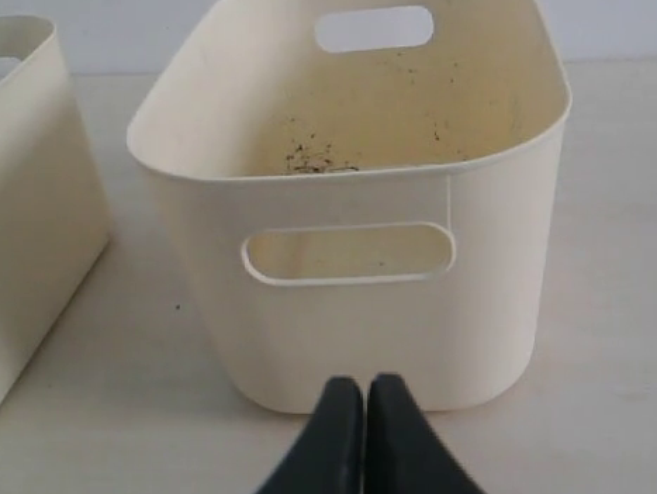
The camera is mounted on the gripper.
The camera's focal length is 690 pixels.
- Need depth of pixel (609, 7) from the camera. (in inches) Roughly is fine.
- It's about 23 in away.
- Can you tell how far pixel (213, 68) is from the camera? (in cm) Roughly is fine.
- Maybe 38 cm.
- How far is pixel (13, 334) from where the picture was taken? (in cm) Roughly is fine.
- It's roughly 38 cm from the lens.
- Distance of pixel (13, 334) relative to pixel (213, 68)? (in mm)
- Best guess: 175 mm.
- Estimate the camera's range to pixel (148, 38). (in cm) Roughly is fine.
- Around 70 cm.
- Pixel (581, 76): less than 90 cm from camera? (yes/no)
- Yes.
